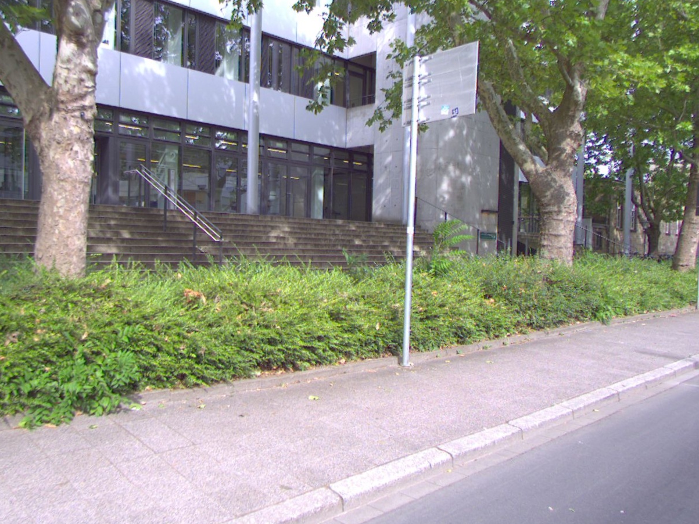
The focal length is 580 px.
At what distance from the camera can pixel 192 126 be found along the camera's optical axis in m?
23.9

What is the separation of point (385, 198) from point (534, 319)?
47.7 feet

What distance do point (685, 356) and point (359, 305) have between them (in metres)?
4.98

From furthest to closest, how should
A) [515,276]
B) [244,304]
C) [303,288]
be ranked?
[515,276] → [303,288] → [244,304]

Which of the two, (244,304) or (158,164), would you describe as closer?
(244,304)

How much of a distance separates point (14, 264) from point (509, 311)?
6.96m

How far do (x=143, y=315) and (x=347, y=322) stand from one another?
2.58 metres

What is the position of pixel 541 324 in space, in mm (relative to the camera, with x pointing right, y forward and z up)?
(3106, 10028, -986)

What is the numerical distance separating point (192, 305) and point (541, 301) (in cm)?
625

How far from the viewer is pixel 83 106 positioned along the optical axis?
14.9 feet

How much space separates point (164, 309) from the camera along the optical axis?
515 cm

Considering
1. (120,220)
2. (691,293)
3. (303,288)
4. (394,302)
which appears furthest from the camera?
(691,293)

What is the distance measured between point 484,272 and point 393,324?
3422 millimetres

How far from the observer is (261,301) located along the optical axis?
617 centimetres

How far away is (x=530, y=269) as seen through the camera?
994 cm

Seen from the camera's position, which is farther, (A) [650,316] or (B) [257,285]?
(A) [650,316]

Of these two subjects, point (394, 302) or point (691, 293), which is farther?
point (691, 293)

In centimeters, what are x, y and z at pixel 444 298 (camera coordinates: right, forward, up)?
(130, 828, -49)

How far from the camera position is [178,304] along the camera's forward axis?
541 cm

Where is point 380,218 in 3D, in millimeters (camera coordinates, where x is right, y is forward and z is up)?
(1236, 23887, 1711)

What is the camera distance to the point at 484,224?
24.2 metres

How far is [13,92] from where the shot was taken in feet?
15.2

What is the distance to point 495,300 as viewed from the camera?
8991mm
